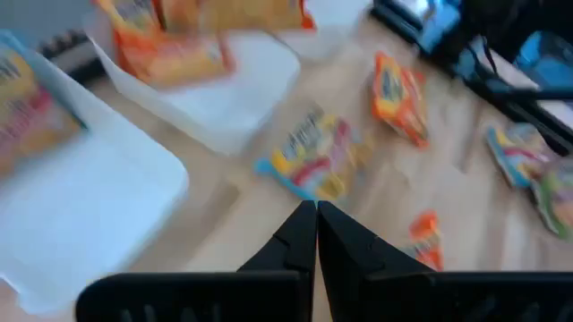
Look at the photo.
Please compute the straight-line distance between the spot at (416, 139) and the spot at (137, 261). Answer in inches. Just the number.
16.3
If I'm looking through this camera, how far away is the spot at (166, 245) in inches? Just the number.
11.5
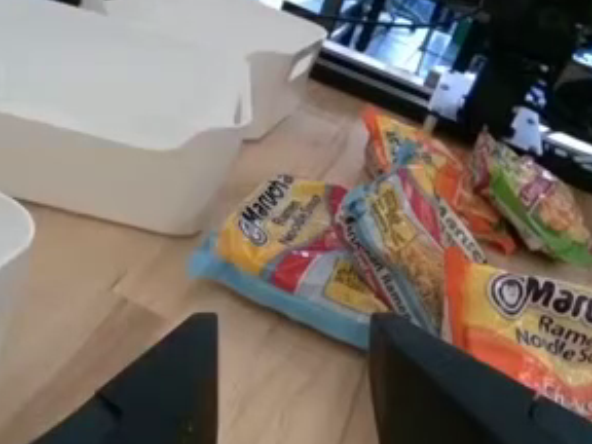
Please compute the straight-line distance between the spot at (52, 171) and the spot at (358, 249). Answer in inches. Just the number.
6.9
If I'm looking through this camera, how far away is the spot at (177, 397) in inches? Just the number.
2.9
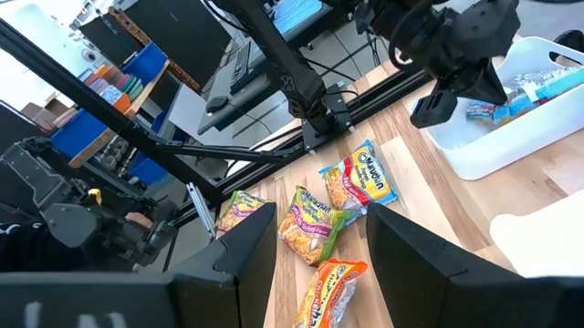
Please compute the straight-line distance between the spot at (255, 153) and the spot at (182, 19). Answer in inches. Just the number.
142.6
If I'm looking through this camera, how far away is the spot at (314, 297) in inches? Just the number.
16.2
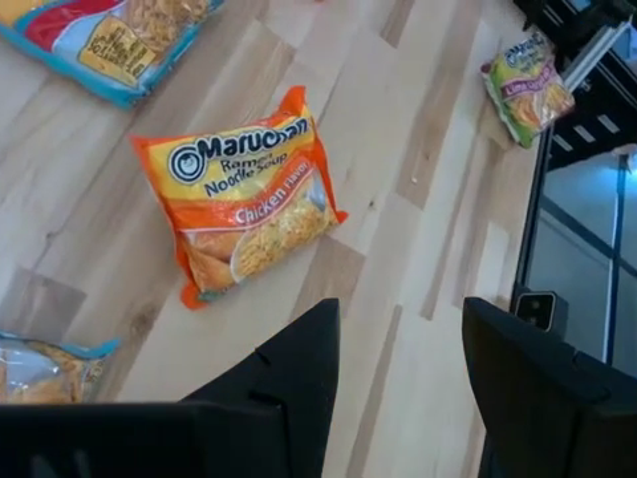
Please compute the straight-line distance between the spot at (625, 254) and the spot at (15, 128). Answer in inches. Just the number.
99.2
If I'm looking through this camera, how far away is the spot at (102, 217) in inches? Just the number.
11.6
